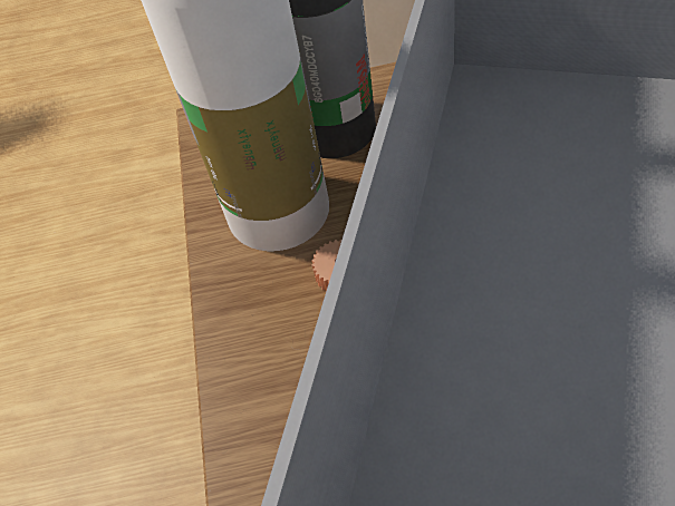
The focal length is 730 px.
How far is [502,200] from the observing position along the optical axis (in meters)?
0.60

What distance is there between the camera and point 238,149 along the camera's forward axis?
504 millimetres

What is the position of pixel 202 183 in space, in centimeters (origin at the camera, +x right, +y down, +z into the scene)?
(-12.0, -6.2, 65.3)

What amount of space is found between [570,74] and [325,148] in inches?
9.50

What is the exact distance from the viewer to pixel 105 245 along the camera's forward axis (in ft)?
4.73

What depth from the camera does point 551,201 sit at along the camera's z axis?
591 millimetres

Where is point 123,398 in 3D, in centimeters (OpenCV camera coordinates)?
(-36.1, 24.5, 123.8)

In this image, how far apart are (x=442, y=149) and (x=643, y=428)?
284 millimetres

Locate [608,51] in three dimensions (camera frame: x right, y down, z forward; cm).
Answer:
(24.2, -18.0, 64.9)

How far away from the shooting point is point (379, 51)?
3.133 feet

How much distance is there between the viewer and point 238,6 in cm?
41.7

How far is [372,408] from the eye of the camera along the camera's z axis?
19.81 inches

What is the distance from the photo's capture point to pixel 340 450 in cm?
41.8

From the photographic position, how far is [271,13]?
43.8 cm
